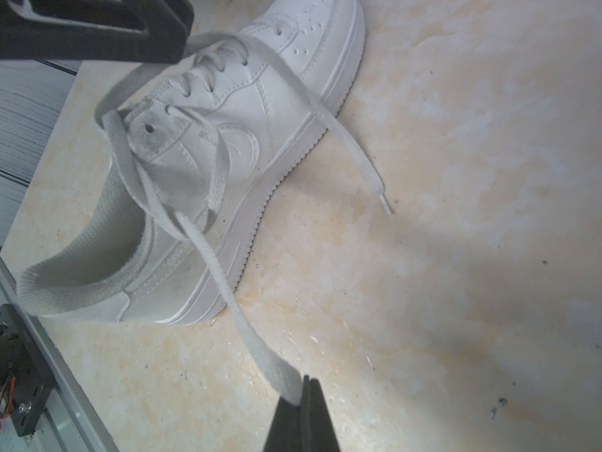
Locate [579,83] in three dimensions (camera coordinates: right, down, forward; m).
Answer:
(0.148, -0.071, 0.139)

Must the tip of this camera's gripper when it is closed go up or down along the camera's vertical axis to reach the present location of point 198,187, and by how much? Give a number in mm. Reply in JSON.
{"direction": "up", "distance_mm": 75}

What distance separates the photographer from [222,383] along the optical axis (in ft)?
0.631

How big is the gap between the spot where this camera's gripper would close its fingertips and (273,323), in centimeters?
9.5

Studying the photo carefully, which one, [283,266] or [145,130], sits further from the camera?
[283,266]

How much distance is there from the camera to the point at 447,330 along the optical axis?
137mm

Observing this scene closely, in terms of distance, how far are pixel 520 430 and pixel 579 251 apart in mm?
85

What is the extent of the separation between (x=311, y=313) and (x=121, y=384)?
218mm

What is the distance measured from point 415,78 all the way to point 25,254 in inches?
23.33

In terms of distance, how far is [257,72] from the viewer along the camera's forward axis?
0.147 m

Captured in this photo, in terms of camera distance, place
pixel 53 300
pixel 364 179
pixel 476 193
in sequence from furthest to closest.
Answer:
pixel 364 179 → pixel 476 193 → pixel 53 300

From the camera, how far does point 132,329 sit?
0.832 ft

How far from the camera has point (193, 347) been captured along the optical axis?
0.213 meters

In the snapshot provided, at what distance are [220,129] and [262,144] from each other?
0.094 ft

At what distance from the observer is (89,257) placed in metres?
0.158

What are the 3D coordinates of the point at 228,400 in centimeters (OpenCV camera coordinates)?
(-5.5, 12.5, 18.6)

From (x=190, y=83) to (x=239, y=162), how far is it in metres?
0.044

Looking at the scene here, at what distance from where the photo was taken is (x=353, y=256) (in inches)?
6.69

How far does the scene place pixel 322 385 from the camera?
0.159 meters

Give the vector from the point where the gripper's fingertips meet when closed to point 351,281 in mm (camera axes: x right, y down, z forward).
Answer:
(33, -21, 74)

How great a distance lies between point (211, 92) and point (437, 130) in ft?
0.454

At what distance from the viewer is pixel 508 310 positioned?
5.03 inches

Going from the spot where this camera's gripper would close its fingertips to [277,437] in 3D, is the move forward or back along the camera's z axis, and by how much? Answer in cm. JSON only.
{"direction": "back", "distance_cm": 3.1}

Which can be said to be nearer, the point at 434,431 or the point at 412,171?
the point at 434,431

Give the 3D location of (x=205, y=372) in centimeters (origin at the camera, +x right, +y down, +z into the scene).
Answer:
(-7.8, 11.2, 20.2)

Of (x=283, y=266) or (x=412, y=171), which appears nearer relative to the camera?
(x=412, y=171)

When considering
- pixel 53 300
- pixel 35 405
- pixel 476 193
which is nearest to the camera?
pixel 53 300
